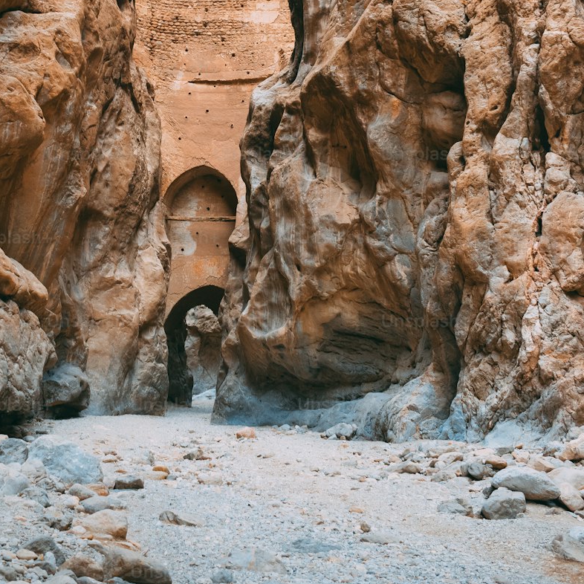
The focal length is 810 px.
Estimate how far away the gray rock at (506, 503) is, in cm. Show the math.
Edges: (482, 504), (526, 504)
Physical span ≈ 25.6 cm
Apparent span = 526 - 482 = 44 px
Distance = focal length × physical span / apparent span = 810 × 25.6 / 44 = 471.3 cm
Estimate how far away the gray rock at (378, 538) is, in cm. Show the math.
Edges: (360, 536), (397, 541)
Physical span ≈ 20.0 cm
Apparent span = √((397 - 360)² + (541 - 536)²) = 37 px
Distance = focal length × physical span / apparent span = 810 × 20.0 / 37 = 437.8 cm
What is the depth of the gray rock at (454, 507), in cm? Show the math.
Edges: (437, 506), (472, 511)
Physical span ≈ 21.8 cm
Apparent span = √((472 - 437)² + (511 - 506)²) = 35 px
Distance = focal length × physical span / apparent span = 810 × 21.8 / 35 = 504.5 cm
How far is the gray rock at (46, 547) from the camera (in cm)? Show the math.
Edges: (26, 541), (64, 561)
Physical span ≈ 17.9 cm
Apparent span = √((64 - 26)² + (561 - 541)²) = 43 px
Distance = focal length × physical span / apparent span = 810 × 17.9 / 43 = 337.2 cm
